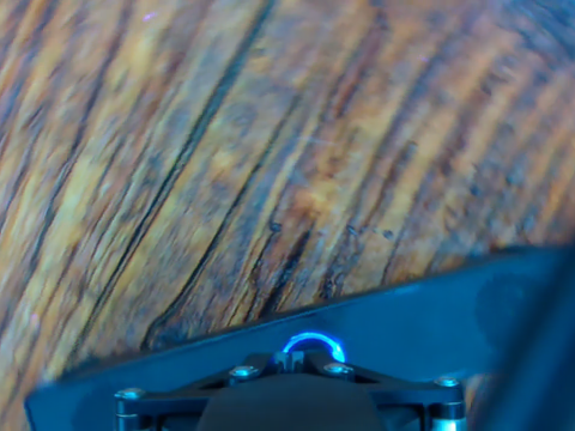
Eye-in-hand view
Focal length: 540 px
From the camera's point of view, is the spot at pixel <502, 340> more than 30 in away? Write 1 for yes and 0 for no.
0
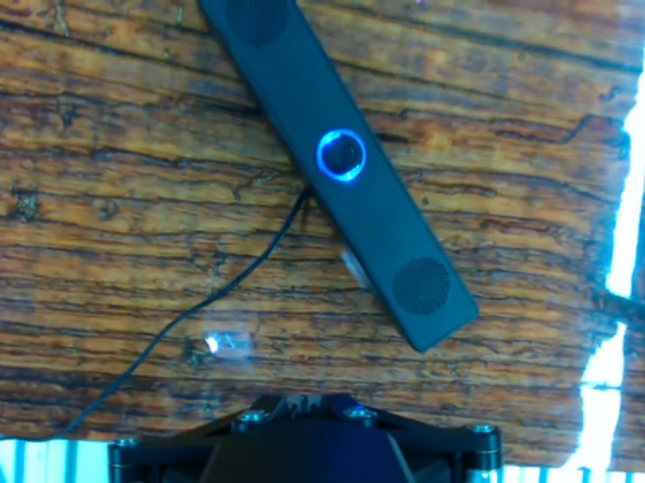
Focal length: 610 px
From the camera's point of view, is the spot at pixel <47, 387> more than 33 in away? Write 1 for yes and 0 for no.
0
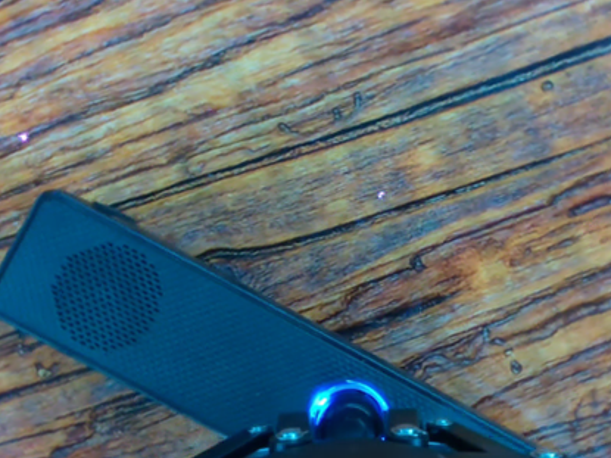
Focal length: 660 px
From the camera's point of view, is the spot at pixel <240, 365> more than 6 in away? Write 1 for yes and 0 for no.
1
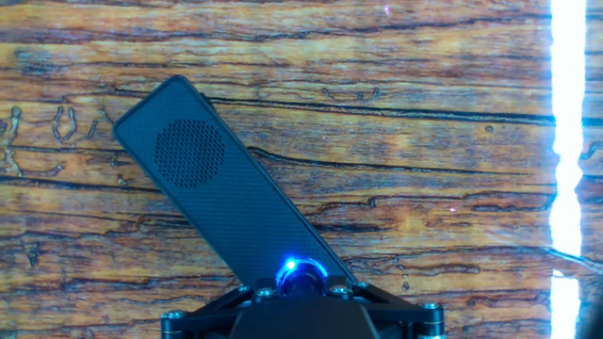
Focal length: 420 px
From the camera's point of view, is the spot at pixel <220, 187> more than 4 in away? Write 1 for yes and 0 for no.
1
